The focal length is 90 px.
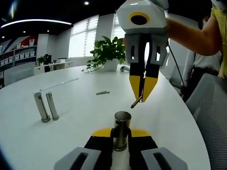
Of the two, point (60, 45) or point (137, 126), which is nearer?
point (137, 126)

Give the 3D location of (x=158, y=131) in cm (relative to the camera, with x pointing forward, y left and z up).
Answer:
(13.9, -9.2, -9.4)

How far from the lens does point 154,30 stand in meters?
0.11

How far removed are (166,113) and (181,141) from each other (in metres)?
0.10

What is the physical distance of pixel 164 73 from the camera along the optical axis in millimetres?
2018

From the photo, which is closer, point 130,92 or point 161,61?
point 161,61

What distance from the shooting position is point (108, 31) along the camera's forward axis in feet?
8.15

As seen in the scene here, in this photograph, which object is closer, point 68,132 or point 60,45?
point 68,132

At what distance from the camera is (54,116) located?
149 millimetres

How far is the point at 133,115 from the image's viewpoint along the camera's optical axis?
195mm

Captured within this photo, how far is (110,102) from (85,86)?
7.04 inches

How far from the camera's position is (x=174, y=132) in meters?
0.13

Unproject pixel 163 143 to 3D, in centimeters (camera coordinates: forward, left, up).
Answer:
(10.8, -8.7, -10.3)

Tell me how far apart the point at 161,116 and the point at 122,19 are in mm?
230

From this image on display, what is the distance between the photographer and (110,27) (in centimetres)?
242.3

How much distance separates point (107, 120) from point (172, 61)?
239.6 cm

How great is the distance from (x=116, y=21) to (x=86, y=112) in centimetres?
305.5

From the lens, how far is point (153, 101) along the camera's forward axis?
0.27 meters

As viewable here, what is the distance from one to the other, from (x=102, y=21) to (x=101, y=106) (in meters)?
3.33

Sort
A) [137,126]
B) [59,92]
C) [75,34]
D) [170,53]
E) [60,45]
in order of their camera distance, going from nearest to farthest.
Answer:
[137,126] → [59,92] → [170,53] → [75,34] → [60,45]

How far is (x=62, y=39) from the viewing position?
3.76m

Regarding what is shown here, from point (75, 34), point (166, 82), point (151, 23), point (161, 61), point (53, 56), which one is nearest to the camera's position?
point (151, 23)

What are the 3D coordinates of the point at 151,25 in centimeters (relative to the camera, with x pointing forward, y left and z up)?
(9.9, -5.6, 9.2)
